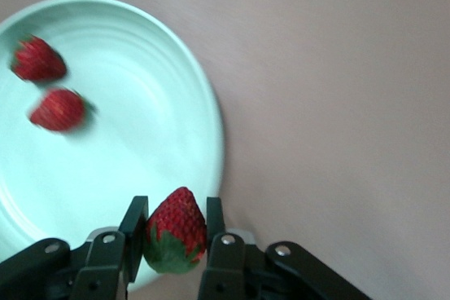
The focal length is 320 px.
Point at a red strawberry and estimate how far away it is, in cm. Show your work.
Position in the image: (174, 247)
Edge pixels: (175, 191), (175, 272)
Size in the image = 272 - 191 = 81 px
Real size ≈ 3.7 cm
Distance = focal length * real size / size in the image = 320 * 3.7 / 81 = 14.6 cm
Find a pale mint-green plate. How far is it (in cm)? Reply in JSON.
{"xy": [26, 183], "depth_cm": 23.4}
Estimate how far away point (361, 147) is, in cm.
20.8
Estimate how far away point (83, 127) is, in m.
0.23
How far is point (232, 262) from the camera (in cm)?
10.2
